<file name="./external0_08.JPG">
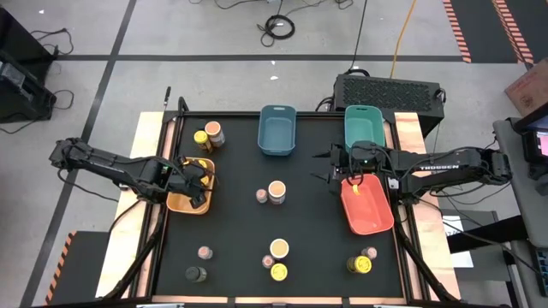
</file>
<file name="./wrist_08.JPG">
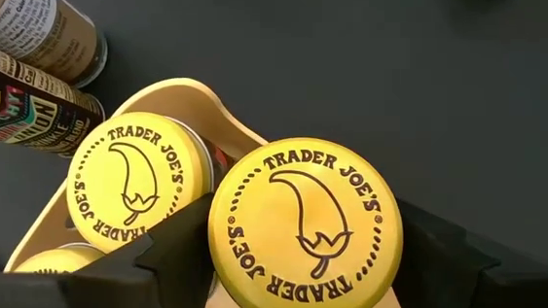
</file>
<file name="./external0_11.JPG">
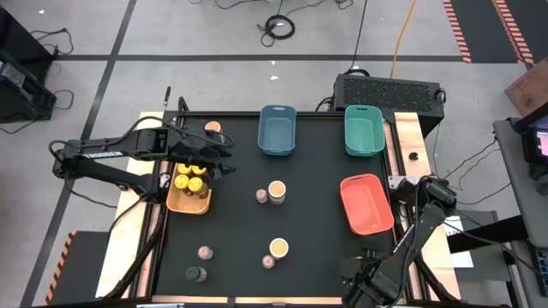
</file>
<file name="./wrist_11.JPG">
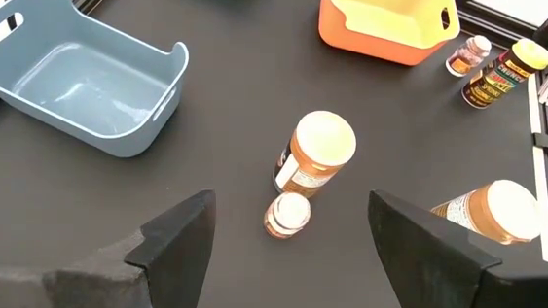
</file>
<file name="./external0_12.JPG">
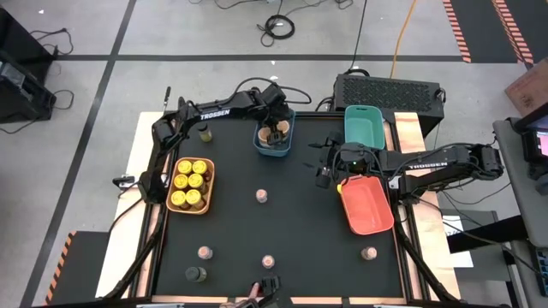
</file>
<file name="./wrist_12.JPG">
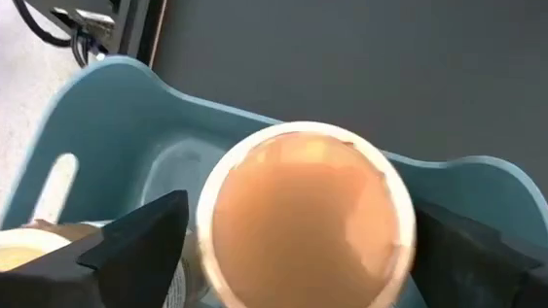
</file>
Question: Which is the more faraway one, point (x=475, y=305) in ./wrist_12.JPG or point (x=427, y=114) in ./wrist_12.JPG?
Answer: Probably point (x=427, y=114) in ./wrist_12.JPG.

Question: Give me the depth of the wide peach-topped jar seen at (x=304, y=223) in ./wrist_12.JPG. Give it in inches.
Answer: Estimated at 3.7 in.

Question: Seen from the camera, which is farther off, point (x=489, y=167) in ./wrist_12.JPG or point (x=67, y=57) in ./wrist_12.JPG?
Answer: Point (x=67, y=57) in ./wrist_12.JPG is further away.

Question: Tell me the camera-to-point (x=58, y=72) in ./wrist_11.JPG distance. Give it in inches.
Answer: It's 15.1 in away.

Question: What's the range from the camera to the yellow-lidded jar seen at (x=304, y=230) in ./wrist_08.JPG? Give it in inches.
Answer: The camera is 2.9 in from the yellow-lidded jar seen at (x=304, y=230) in ./wrist_08.JPG.

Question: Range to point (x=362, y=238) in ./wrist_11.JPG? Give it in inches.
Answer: 14.9 in or so.

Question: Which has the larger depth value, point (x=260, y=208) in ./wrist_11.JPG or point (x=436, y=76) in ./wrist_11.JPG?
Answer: Point (x=436, y=76) in ./wrist_11.JPG, I'd say.

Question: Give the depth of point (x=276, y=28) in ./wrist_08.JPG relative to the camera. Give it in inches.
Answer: 8.8 in, roughly.

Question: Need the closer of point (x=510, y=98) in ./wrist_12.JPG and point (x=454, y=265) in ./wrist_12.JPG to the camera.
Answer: Looks like point (x=454, y=265) in ./wrist_12.JPG.

